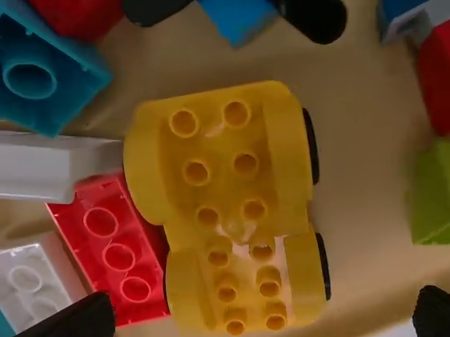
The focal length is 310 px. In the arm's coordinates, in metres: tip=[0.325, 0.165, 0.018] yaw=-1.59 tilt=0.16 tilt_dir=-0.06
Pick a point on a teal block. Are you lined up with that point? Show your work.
Teal block: pixel (36, 74)
Going straight down, the gripper lands at: (264, 272)
Error right in the picture ≈ -0.071 m
Error up in the picture ≈ 0.069 m
Picture right, in the arm's axes = (cos(yaw), sin(yaw)) = (cos(-1.59), sin(-1.59)) = (-0.019, -1.000)
Picture up, in the arm's axes = (-sin(yaw), cos(yaw)) = (1.000, -0.019)
Move = error right × picture right + error up × picture up = -0.071 × (-0.019, -1.000) + 0.069 × (1.000, -0.019) = (0.070, 0.070) m
Target = tip + move = (0.325, 0.165) + (0.070, 0.070) = (0.395, 0.235) m
Distance to move = √(0.070² + 0.070²) = 0.099 m
Lined up (within 0.02 m)? 0.099 ≥ 0.02, so no
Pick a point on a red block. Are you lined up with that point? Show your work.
Red block: pixel (116, 247)
Going straight down, the gripper lands at: (264, 272)
Error right in the picture ≈ -0.059 m
Error up in the picture ≈ 0.004 m
Picture right, in the arm's axes = (cos(yaw), sin(yaw)) = (cos(-1.59), sin(-1.59)) = (-0.019, -1.000)
Picture up, in the arm's axes = (-sin(yaw), cos(yaw)) = (1.000, -0.019)
Move = error right × picture right + error up × picture up = -0.059 × (-0.019, -1.000) + 0.004 × (1.000, -0.019) = (0.005, 0.059) m
Target = tip + move = (0.325, 0.165) + (0.005, 0.059) = (0.330, 0.224) m
Distance to move = √(0.005² + 0.059²) = 0.059 m
Lined up (within 0.02 m)? 0.059 ≥ 0.02, so no
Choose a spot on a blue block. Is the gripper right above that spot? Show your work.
Blue block: pixel (236, 18)
Going straight down, the gripper lands at: (264, 272)
Error right in the picture ≈ -0.008 m
Error up in the picture ≈ 0.084 m
Picture right, in the arm's axes = (cos(yaw), sin(yaw)) = (cos(-1.59), sin(-1.59)) = (-0.019, -1.000)
Picture up, in the arm's axes = (-sin(yaw), cos(yaw)) = (1.000, -0.019)
Move = error right × picture right + error up × picture up = -0.008 × (-0.019, -1.000) + 0.084 × (1.000, -0.019) = (0.084, 0.006) m
Target = tip + move = (0.325, 0.165) + (0.084, 0.006) = (0.409, 0.171) m
Distance to move = √(0.084² + 0.006²) = 0.084 m
Lined up (within 0.02 m)? 0.084 ≥ 0.02, so no
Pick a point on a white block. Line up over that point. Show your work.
White block: pixel (36, 274)
Going straight down, the gripper lands at: (264, 272)
Error right in the picture ≈ -0.094 m
Error up in the picture ≈ -0.007 m
Picture right, in the arm's axes = (cos(yaw), sin(yaw)) = (cos(-1.59), sin(-1.59)) = (-0.019, -1.000)
Picture up, in the arm's axes = (-sin(yaw), cos(yaw)) = (1.000, -0.019)
Move = error right × picture right + error up × picture up = -0.094 × (-0.019, -1.000) + (-0.007) × (1.000, -0.019) = (-0.005, 0.094) m
Target = tip + move = (0.325, 0.165) + (-0.005, 0.094) = (0.320, 0.259) m
Distance to move = √((-0.005)² + 0.094²) = 0.094 m
Already lined up (within 0.02 m)? 0.094 ≥ 0.02, so no
